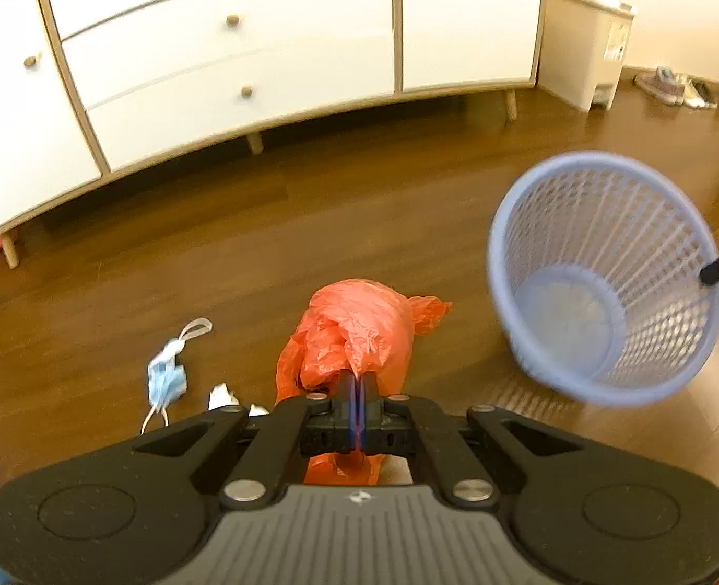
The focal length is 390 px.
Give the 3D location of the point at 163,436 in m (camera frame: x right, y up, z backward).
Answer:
(-0.044, -0.033, -0.075)

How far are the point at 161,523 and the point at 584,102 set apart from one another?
1.325 m

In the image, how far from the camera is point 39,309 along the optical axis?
569 millimetres

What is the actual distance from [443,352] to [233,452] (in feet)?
1.414

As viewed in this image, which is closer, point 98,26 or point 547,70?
point 98,26

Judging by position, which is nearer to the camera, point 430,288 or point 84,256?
point 430,288

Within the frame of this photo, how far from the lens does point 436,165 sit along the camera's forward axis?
0.759 metres

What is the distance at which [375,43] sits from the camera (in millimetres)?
630

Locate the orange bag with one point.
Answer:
(355,333)

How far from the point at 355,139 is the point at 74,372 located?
0.745 meters

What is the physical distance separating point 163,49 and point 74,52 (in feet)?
0.536

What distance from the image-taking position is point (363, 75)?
67.6 centimetres

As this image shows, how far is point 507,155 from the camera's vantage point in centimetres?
78.6

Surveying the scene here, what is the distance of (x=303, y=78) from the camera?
63.9 cm

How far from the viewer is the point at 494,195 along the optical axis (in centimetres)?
68.9

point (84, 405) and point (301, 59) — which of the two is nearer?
point (84, 405)

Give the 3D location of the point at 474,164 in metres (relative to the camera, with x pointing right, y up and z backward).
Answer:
(0.243, 0.268, -0.762)

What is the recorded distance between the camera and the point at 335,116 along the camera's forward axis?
0.937 m
